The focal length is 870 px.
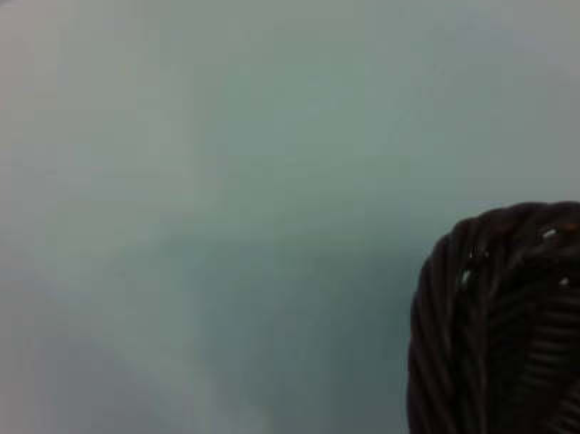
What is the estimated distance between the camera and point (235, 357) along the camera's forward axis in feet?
1.004

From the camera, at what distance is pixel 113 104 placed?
1.151 feet

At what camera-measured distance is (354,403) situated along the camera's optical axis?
0.999 ft

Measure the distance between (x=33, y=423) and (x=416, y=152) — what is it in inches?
7.20

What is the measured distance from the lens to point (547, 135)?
37.4 cm

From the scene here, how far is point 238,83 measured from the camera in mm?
366

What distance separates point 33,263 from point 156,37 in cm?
11.7

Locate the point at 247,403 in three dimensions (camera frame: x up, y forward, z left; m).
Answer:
(-0.065, 0.299, 0.015)

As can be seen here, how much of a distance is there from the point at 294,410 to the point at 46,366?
86 mm

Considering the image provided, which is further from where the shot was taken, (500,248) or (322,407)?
(322,407)

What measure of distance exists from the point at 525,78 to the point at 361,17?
0.077 meters

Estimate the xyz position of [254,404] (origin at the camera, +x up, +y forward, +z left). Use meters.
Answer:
(-0.065, 0.299, 0.012)

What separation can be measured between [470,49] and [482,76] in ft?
0.052

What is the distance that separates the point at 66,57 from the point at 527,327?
0.700 feet

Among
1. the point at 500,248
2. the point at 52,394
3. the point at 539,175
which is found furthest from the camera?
the point at 539,175

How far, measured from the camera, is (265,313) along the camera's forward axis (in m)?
0.316

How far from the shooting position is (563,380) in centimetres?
28.1

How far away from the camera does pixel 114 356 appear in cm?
29.9

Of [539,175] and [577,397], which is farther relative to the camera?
[539,175]

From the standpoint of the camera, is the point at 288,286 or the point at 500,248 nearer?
the point at 500,248

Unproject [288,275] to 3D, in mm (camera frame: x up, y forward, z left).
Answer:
(-22, 325, 1)

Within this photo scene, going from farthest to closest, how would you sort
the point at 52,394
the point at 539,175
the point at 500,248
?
the point at 539,175 → the point at 52,394 → the point at 500,248

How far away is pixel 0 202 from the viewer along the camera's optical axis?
322mm
